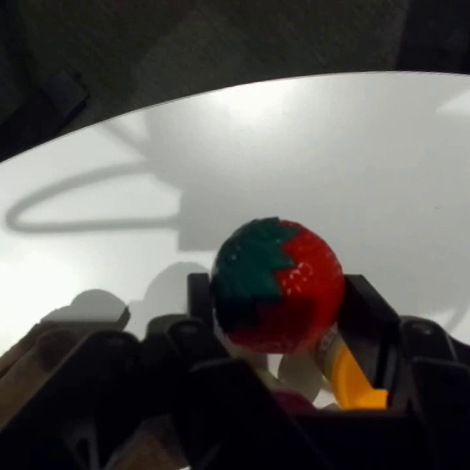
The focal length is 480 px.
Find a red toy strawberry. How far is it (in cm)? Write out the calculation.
Position in the image: (279, 287)
Opposite edges: (277, 218), (277, 353)
Size in pixels = 353 − 218 = 135 px
Real size ≈ 4.4 cm
Depth = focal length × real size ÷ size in pixels = 480 × 4.4 ÷ 135 = 15.6 cm
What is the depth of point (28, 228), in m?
0.248
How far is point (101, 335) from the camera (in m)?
0.117
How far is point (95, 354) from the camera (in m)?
0.111
